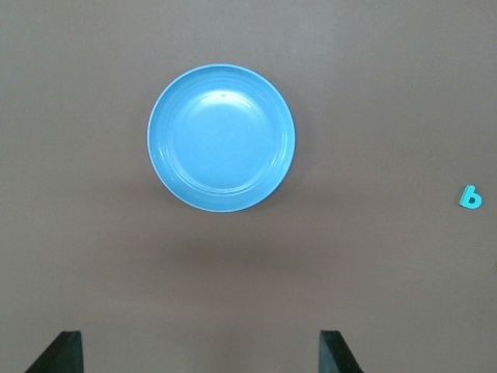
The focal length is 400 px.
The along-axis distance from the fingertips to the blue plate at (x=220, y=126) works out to 39.8cm.
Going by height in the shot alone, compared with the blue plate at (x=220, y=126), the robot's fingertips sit lower.
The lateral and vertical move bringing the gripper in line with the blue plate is 0.0cm to the right and 11.1cm up.
